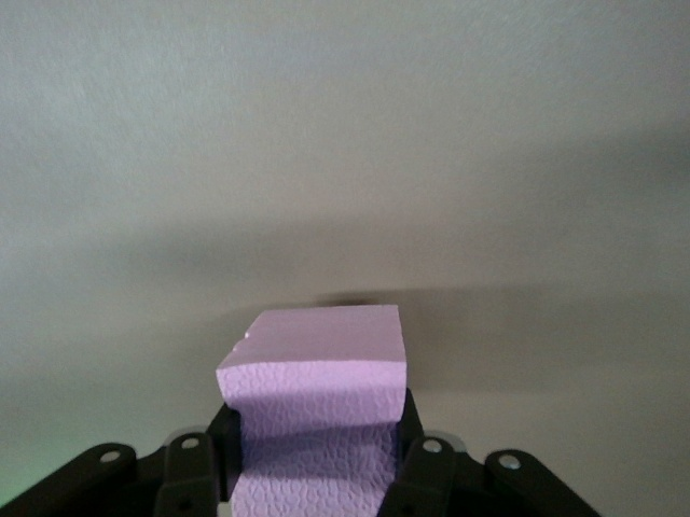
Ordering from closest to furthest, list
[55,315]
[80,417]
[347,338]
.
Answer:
[347,338] → [55,315] → [80,417]

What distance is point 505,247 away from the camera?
0.656 feet

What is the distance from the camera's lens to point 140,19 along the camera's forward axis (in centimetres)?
18.4

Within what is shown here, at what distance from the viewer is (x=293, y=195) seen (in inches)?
7.99

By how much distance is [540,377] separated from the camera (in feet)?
0.722

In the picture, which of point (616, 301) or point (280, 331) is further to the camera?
point (616, 301)

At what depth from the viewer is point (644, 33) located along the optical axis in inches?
6.51

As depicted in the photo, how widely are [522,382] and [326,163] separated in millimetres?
154

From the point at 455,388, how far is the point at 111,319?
199 millimetres

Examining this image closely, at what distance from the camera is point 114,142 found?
0.204 m

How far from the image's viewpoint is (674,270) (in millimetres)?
195

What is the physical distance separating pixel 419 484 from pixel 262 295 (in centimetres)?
14.7

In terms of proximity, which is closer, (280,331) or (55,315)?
(280,331)

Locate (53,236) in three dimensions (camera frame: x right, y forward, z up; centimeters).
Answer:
(-16.1, 22.6, 1.5)

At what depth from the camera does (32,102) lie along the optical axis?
0.202 metres

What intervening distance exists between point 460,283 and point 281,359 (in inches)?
4.42

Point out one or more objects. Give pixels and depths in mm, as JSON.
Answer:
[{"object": "pale purple block", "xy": [320, 409], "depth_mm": 126}]

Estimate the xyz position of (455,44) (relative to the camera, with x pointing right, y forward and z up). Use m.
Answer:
(0.045, 0.174, 0.092)
